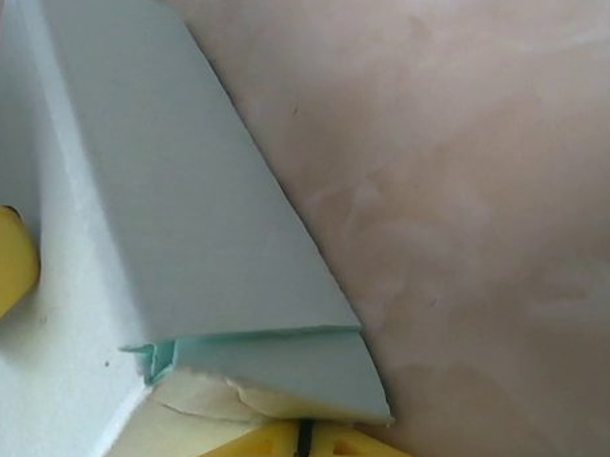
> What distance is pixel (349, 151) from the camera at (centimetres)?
9.5 centimetres
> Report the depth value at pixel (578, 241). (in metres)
0.066 metres
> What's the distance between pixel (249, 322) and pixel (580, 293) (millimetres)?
43 millimetres
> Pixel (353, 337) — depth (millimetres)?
88 millimetres
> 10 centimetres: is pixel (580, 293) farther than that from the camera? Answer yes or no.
No
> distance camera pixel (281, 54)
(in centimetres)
11.1 centimetres
